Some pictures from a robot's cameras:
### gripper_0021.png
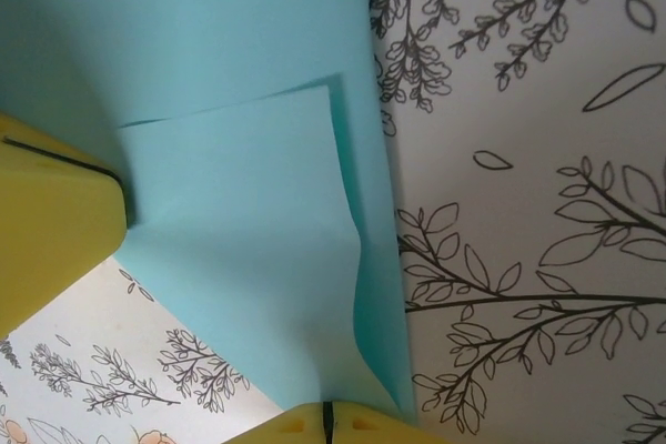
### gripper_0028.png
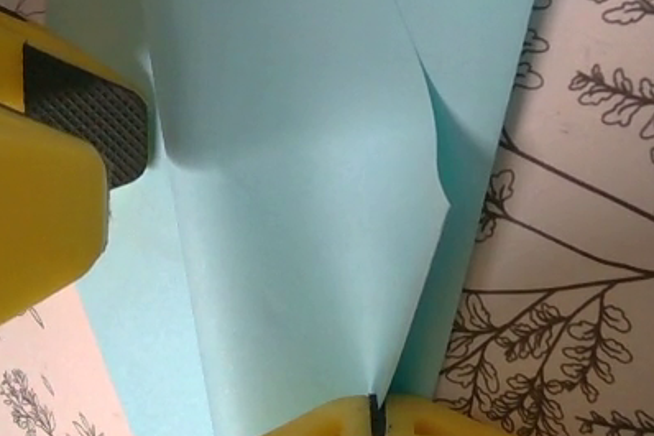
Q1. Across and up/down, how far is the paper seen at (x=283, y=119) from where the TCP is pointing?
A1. 13 mm left / 41 mm up

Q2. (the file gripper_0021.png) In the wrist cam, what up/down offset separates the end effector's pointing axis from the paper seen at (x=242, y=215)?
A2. 44 mm up

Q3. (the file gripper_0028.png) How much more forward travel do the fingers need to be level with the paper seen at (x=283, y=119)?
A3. ~19 mm

